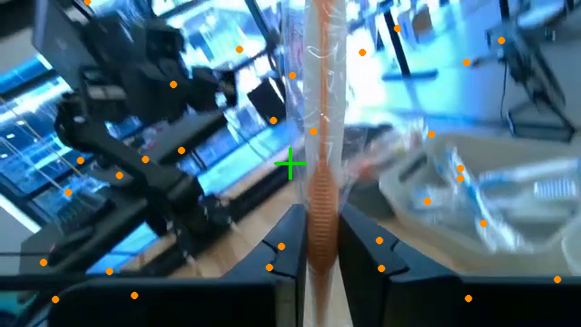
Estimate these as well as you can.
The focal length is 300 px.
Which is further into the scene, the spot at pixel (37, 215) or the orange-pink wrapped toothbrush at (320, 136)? Between the spot at pixel (37, 215) and the orange-pink wrapped toothbrush at (320, 136), the one lying at greater depth is the spot at pixel (37, 215).
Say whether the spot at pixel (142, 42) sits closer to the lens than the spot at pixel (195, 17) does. yes
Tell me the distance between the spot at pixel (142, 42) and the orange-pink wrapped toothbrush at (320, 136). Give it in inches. The distance of the spot at pixel (142, 42) from the orange-pink wrapped toothbrush at (320, 136) is about 13.7 inches.
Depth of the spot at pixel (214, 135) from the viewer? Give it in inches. The camera is separated from the spot at pixel (214, 135) by 39.3 inches.
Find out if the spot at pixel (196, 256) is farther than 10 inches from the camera yes
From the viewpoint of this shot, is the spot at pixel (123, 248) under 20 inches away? no
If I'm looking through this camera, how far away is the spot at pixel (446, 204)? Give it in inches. From the viewpoint of this photo, the spot at pixel (446, 204) is 13.9 inches away.
